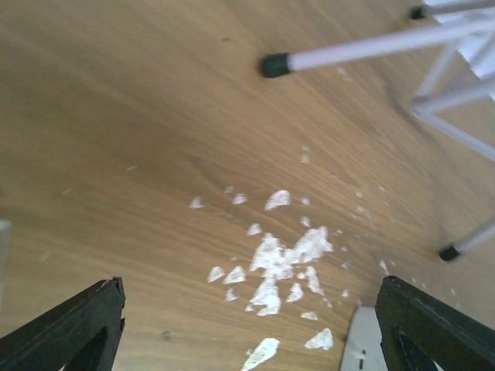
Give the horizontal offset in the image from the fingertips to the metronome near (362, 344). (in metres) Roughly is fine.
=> Right by 0.10 m
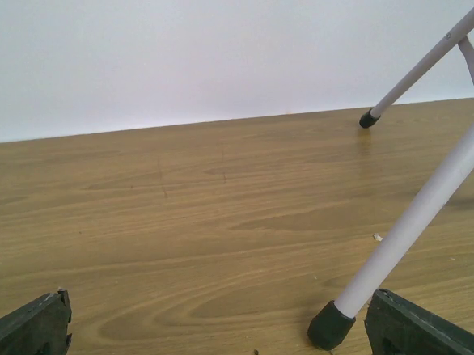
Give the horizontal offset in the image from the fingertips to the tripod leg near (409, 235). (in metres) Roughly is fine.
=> Right by 0.10 m
